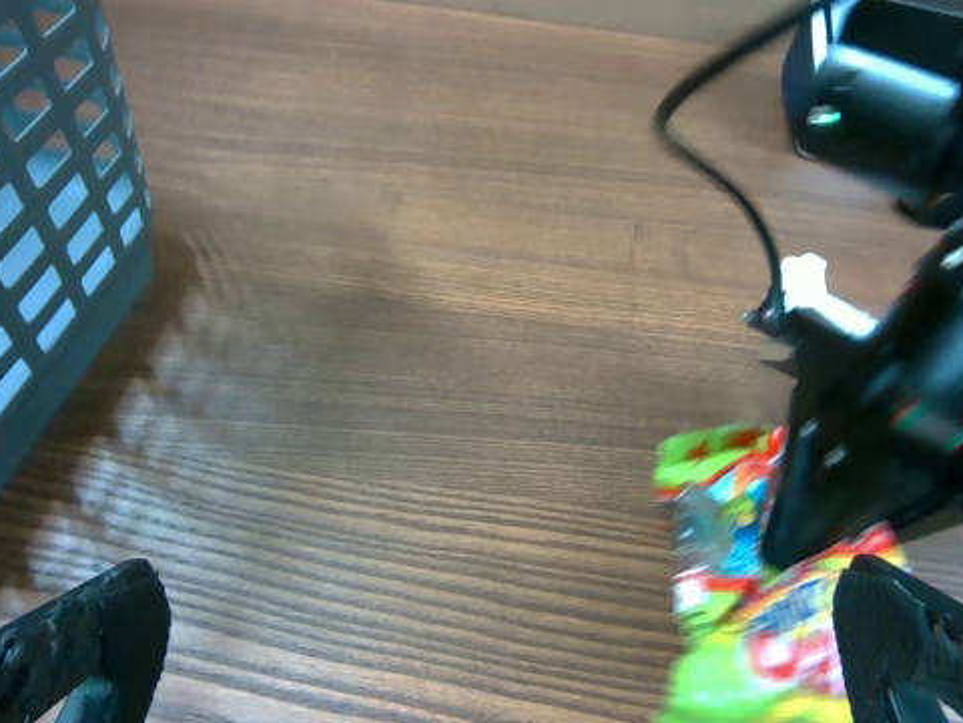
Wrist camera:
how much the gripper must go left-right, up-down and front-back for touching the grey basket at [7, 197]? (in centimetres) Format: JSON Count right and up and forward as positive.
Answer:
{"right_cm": -19.0, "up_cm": 2.0, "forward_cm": 17.7}
